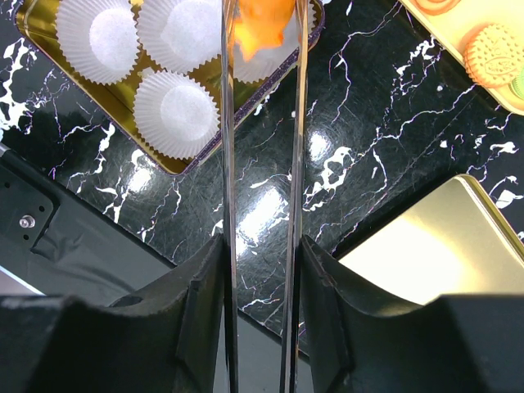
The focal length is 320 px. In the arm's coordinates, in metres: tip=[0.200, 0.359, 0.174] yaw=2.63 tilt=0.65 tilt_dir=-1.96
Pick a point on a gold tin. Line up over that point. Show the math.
Gold tin: pixel (176, 168)
Spot straight below the gripper: (279, 182)
Offset right in the image ≈ -0.087 m
Offset up in the image ≈ 0.018 m
Image right, in the arm's axes = (cos(yaw), sin(yaw)) = (cos(2.63), sin(2.63)) = (-0.872, 0.490)
Image up, in the arm's axes = (-sin(yaw), cos(yaw)) = (-0.490, -0.872)
Move = offset right · image right + offset up · image up = -0.087 · (-0.872, 0.490) + 0.018 · (-0.490, -0.872) = (0.067, -0.058) m
Target = tip + move = (0.200, 0.359) + (0.067, -0.058) = (0.267, 0.301) m
Length of the move = √(0.067² + (-0.058)²) = 0.089 m
Already lined up (within 0.02 m)? 0.089 ≥ 0.02, so no
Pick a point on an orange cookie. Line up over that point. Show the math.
Orange cookie: pixel (260, 24)
Spot straight below the gripper: (279, 182)
Offset right in the image ≈ -0.006 m
Offset up in the image ≈ 0.113 m
Image right, in the arm's axes = (cos(yaw), sin(yaw)) = (cos(2.63), sin(2.63)) = (-0.872, 0.490)
Image up, in the arm's axes = (-sin(yaw), cos(yaw)) = (-0.490, -0.872)
Move = offset right · image right + offset up · image up = -0.006 · (-0.872, 0.490) + 0.113 · (-0.490, -0.872) = (-0.050, -0.101) m
Target = tip + move = (0.200, 0.359) + (-0.050, -0.101) = (0.150, 0.258) m
Length of the move = √((-0.050)² + (-0.101)²) = 0.113 m
Already lined up (within 0.02 m)? 0.113 ≥ 0.02, so no
